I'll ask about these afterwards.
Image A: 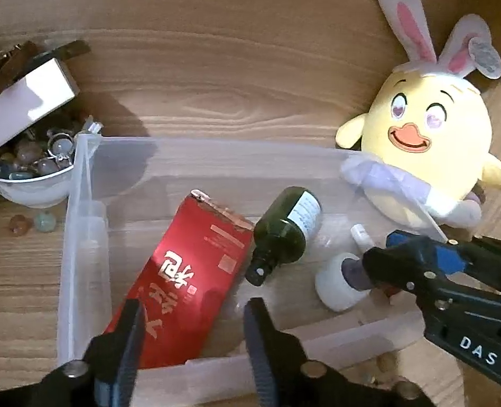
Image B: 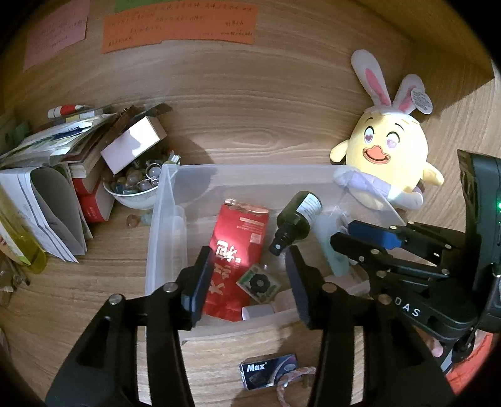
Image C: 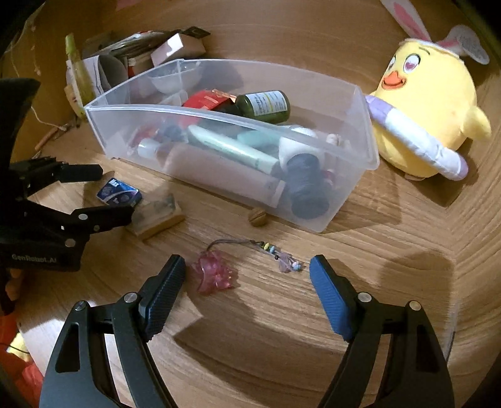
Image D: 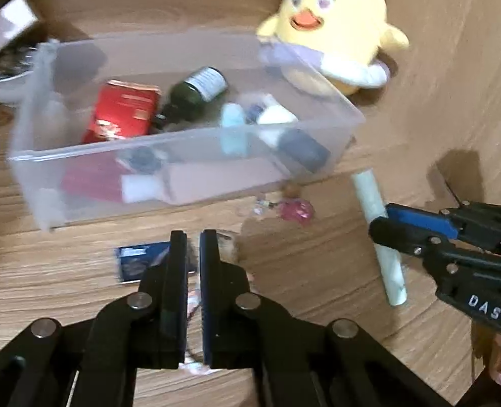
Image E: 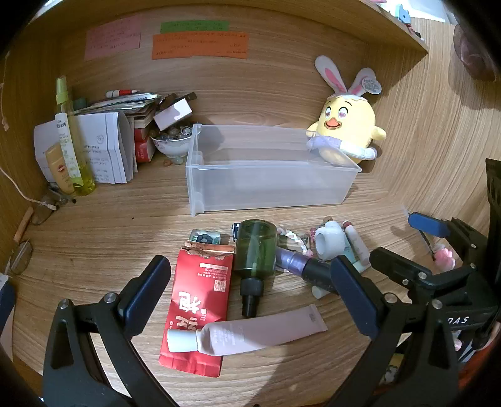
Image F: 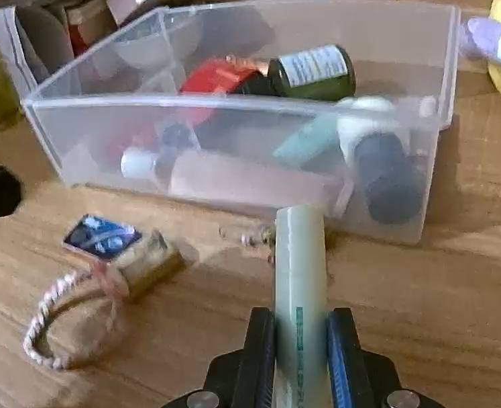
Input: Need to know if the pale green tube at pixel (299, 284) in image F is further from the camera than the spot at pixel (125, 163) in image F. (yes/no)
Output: No
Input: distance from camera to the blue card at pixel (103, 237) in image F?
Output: Roughly 236 mm
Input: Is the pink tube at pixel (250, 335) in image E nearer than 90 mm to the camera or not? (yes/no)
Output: No
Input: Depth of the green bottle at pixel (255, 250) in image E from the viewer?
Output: Roughly 179 mm
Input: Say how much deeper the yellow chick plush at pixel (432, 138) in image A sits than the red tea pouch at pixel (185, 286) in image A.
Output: Roughly 82 mm
